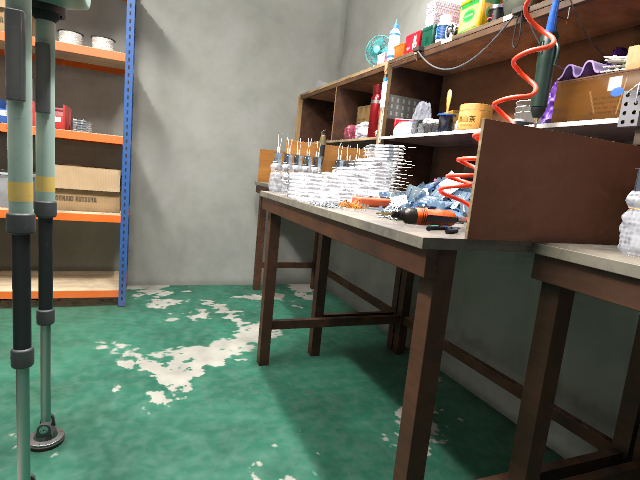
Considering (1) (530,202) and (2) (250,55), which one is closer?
(1) (530,202)

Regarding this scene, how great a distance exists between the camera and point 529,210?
86.1 centimetres

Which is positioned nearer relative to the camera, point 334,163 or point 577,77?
point 577,77

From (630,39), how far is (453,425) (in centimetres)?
136.3

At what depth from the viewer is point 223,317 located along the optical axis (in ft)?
8.130

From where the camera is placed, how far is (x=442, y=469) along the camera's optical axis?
1339 mm

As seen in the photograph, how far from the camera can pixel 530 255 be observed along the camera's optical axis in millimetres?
1609

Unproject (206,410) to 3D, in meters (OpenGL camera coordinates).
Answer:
(-0.397, -0.597, -1.532)

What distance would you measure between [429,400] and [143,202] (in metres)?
2.476

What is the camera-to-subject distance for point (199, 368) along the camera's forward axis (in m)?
1.838

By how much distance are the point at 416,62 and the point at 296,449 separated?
157.8 cm

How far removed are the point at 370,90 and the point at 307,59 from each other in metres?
0.764

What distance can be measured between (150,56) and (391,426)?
2512mm

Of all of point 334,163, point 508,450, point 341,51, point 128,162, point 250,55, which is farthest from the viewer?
point 341,51

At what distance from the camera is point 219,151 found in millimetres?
2975

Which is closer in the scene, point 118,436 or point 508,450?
point 118,436

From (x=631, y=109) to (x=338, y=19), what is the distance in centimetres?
258.7

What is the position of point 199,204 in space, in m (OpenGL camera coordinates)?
(-0.822, 0.242, -2.986)

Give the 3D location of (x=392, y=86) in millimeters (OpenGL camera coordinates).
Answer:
(326, 690, -1968)

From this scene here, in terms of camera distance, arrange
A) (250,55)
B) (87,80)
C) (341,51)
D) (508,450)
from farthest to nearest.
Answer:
(341,51)
(250,55)
(87,80)
(508,450)

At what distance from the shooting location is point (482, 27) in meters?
1.412

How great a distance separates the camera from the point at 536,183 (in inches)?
33.70

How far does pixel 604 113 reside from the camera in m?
1.062
